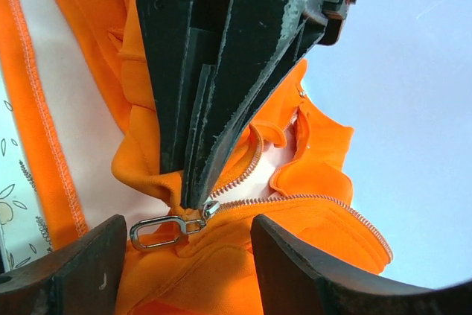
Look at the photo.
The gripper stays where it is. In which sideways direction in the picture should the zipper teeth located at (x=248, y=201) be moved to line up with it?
left
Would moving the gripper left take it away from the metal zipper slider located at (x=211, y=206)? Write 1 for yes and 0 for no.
1
